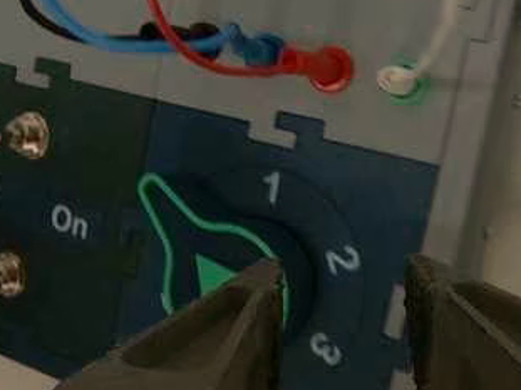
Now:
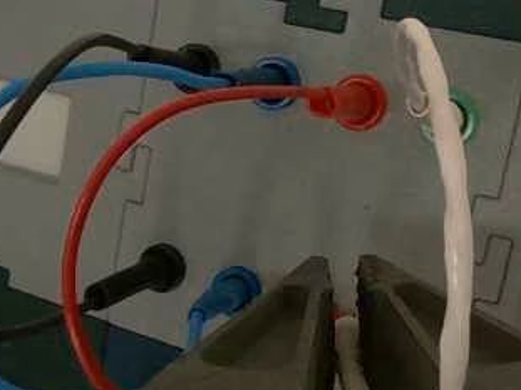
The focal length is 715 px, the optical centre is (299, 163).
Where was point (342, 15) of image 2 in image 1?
out of view
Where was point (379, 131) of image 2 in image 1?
out of view
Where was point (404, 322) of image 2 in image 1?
on the gripper
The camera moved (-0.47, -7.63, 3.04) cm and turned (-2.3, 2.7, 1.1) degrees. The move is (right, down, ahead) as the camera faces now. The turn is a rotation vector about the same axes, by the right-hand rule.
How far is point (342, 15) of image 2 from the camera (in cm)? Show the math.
Same point in image 1: out of view, so can't triangulate
Depth ≈ 17.6 cm
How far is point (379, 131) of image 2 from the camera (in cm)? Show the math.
Same point in image 1: out of view, so can't triangulate
Depth ≈ 17.5 cm
